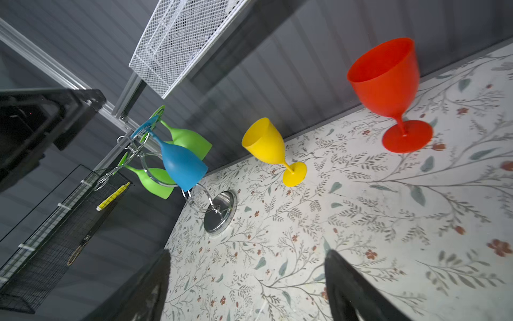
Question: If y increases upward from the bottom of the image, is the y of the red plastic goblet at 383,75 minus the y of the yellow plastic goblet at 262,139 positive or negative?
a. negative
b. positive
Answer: b.

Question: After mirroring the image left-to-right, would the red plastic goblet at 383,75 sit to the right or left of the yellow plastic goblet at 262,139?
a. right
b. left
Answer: b.

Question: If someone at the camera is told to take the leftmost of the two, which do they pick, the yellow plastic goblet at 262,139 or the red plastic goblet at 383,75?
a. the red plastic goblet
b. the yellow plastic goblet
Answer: b.

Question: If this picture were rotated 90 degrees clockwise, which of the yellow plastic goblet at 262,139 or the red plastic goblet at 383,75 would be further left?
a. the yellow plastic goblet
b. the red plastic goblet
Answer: a.

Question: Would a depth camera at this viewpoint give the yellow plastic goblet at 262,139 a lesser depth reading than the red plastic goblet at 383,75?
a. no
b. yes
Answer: a.

